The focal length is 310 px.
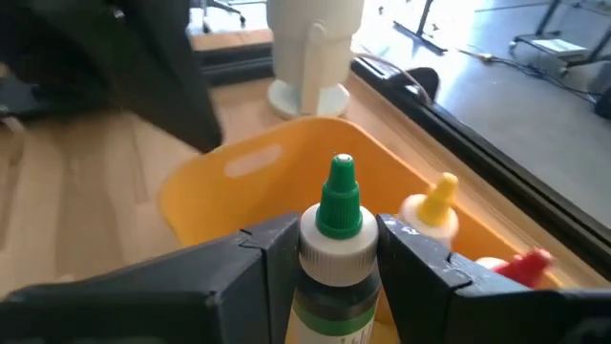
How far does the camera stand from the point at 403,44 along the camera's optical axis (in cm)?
280.0

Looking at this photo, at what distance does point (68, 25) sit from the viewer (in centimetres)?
9.0

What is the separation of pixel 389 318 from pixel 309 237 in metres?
0.14

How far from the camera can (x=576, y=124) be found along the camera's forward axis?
1.99m

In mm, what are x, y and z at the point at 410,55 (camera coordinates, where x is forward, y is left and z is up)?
(2621, -851, 993)

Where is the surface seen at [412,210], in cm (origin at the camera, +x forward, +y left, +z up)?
(14.9, -4.9, -1.8)

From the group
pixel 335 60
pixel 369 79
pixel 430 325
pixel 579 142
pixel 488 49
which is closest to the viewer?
pixel 430 325

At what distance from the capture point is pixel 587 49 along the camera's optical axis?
247.7cm

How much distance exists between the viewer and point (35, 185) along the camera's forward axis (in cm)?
27.1

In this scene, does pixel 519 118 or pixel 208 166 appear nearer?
pixel 208 166

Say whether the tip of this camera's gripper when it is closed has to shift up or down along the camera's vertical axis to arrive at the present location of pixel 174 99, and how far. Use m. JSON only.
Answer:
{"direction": "up", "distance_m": 0.042}

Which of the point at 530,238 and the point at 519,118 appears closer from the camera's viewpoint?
the point at 530,238

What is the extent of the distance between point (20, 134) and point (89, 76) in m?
0.30

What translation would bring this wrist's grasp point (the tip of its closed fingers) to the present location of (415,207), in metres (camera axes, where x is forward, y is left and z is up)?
(0.040, -0.040, 0.001)

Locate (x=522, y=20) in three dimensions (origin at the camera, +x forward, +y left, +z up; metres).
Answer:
(3.354, -2.324, 1.669)

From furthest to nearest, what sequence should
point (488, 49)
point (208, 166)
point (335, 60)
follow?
point (488, 49) → point (335, 60) → point (208, 166)

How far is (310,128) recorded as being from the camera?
0.23 meters

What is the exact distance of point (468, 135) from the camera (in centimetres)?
34.2

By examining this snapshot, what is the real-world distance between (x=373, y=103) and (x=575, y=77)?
114.59 inches

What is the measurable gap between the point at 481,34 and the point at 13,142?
361.0 centimetres

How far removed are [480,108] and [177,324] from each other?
2.38m

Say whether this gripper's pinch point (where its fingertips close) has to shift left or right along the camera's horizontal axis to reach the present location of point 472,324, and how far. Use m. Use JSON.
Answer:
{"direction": "right", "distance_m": 0.017}

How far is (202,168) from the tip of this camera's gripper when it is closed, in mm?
119

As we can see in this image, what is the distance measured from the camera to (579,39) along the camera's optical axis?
270.4 centimetres

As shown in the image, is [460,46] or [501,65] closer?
[501,65]

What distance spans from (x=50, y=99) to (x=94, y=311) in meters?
0.41

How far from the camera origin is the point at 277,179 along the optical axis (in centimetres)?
24.3
